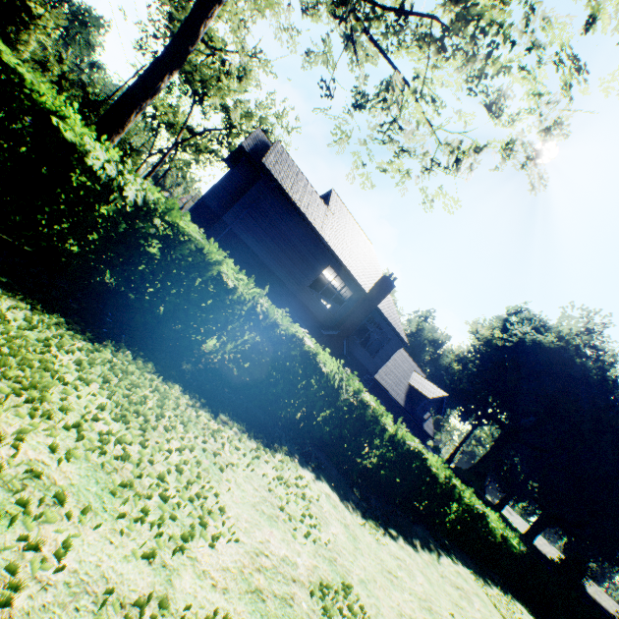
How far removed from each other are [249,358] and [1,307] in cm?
493

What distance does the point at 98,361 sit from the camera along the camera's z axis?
4.69m

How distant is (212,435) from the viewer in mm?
5448

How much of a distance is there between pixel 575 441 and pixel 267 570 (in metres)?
43.2

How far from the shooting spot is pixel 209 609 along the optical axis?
2.86m

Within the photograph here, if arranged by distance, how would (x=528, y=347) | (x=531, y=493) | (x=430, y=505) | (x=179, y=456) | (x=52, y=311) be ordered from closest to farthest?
(x=179, y=456) → (x=52, y=311) → (x=430, y=505) → (x=528, y=347) → (x=531, y=493)

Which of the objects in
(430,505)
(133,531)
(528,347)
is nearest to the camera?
(133,531)

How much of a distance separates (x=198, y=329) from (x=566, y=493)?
66089mm

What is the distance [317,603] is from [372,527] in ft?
18.7

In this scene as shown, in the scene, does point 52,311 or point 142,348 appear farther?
point 142,348

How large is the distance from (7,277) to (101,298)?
70.1 inches

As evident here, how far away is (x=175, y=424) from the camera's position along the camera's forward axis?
4762mm

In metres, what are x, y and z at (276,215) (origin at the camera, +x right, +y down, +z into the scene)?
(-1.80, -5.13, 17.19)

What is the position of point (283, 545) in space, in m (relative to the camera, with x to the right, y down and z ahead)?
(-0.37, 3.36, 4.47)

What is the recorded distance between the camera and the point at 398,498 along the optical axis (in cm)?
1279

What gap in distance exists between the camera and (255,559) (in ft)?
12.6

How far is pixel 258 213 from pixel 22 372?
14585 mm

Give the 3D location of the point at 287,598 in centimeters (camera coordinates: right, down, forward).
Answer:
(-26, 341, 369)

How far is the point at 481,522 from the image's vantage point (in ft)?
51.9

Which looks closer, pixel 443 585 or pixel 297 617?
pixel 297 617

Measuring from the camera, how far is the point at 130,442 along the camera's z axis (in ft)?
12.3

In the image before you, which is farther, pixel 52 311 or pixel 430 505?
pixel 430 505

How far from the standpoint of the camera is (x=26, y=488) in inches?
98.8
